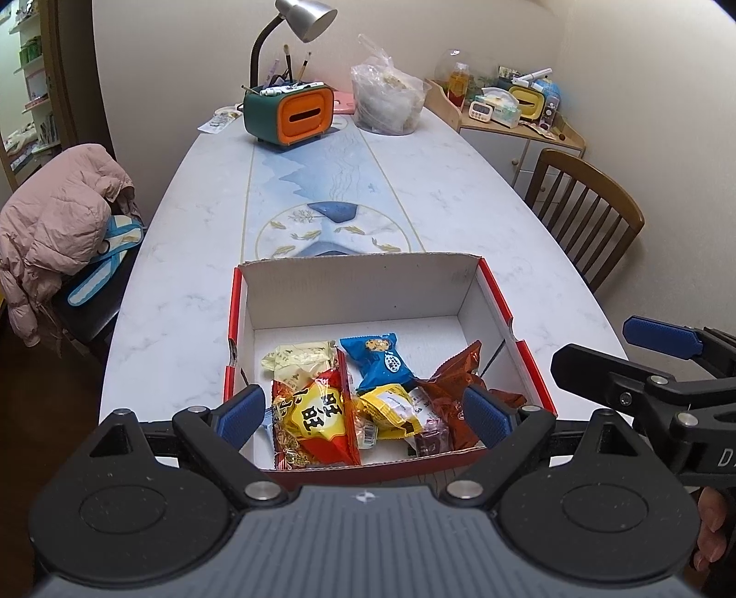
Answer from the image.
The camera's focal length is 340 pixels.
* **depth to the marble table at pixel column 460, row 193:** 702 millimetres
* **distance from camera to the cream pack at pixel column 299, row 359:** 353 millimetres
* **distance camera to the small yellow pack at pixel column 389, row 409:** 302 millimetres
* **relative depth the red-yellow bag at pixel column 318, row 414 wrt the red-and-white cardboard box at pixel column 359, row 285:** -124 millimetres
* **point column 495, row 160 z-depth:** 1087 millimetres
